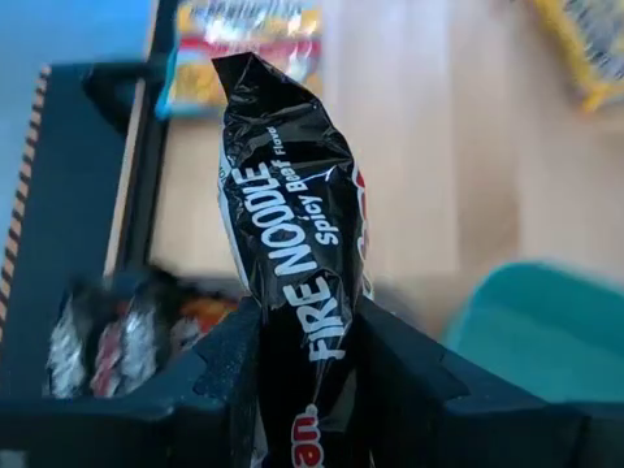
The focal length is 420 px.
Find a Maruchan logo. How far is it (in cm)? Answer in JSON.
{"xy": [307, 450], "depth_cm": 8.6}
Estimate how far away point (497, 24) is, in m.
0.362
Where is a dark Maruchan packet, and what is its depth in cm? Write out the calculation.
Position in the image: (290, 176)
Endpoints: (238, 264), (364, 255)
Span in the image = sqrt((364 - 238)^2 + (264 - 255)^2) = 126 px
True span: about 3.1 cm
Depth = focal length * true span / span in the image = 420 * 3.1 / 126 = 10.3 cm
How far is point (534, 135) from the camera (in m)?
0.333
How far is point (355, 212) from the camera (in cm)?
10.6
